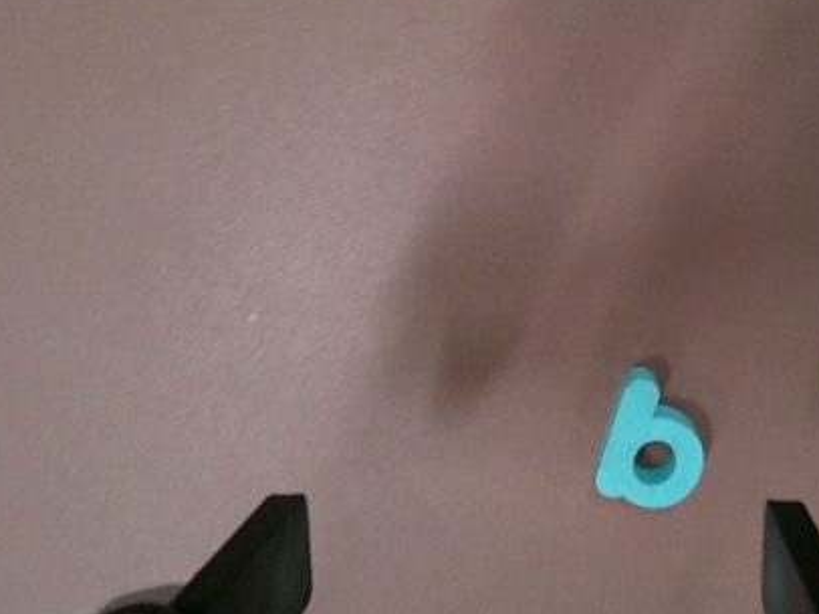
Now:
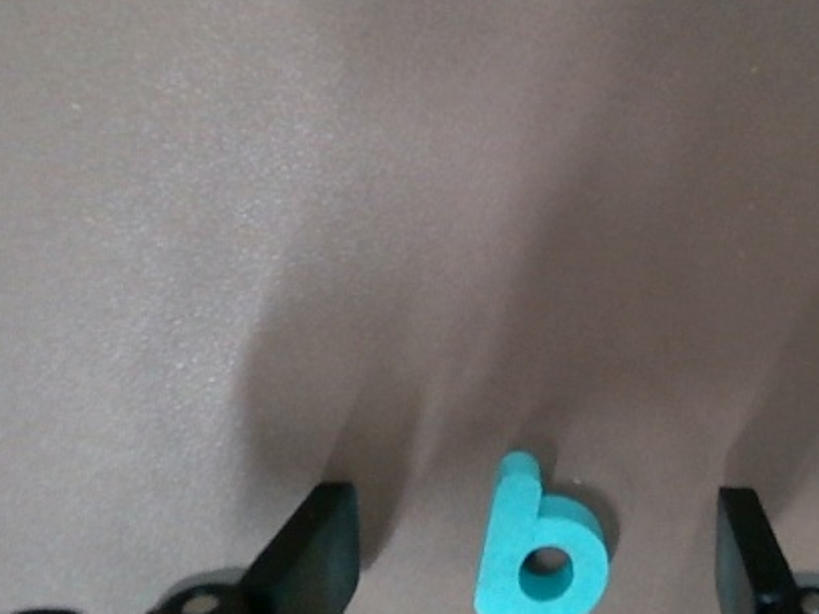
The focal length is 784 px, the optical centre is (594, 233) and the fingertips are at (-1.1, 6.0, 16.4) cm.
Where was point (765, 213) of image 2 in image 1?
out of view
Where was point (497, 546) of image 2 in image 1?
[618, 437]
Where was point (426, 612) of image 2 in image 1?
[555, 485]
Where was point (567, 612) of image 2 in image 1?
[668, 496]
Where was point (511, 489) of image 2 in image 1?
[633, 393]
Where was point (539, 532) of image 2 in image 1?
[653, 429]
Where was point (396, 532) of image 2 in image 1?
[538, 421]
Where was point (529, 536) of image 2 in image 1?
[644, 431]
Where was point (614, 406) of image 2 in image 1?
[718, 338]
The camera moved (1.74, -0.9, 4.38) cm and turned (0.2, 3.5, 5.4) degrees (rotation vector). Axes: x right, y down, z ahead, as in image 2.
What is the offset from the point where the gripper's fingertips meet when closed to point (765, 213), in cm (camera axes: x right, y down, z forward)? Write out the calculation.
In image 1: out of view, so can't triangulate
Estimated depth ~ 14.5 cm
Right of the camera = (x - centre x) * depth / focal length = (765 - 594) * 14.5 / 784 = 3.2 cm
Down from the camera = (y - centre y) * depth / focal length = (213 - 233) * 14.5 / 784 = -0.4 cm
From the fingertips = (right, down, depth) - fingertips = (3.2, -0.4, 14.5) - (-1.1, 6.0, 16.4) = (4.3, -6.4, -1.9) cm
Between the fingers? no
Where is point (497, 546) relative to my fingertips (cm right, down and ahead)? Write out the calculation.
In image 1: (618, 437)
Lens distortion: small
Without the rotation = (618, 437) rotated by (-0.2, -3.5, -5.4) degrees = (589, 439)
Disparity in y = 439 - 546 = -107 px
Pixels from centre = 439 - 233 = 206 px
Depth = (focal length * move down - pixels from centre * move ahead) / disparity = (784 * (-0.9) - 206 * 4.38) / (-107) = (-705.6 - 902.28) / (-107) = -1607.88 / (-107) = 15.0 cm
Right of the camera = (x - centre x) * depth / focal length = (497 - 594) * 15.0 / 784 = -1.9 cm
Down from the camera = (y - centre y) * depth / focal length = (546 - 233) * 15.0 / 784 = 6.0 cm
From the fingertips = (right, down, depth) - fingertips = (-1.9, 6.0, 15.0) - (-1.1, 6.0, 16.4) = (-0.8, 0.0, -1.4) cm
Between the fingers? yes
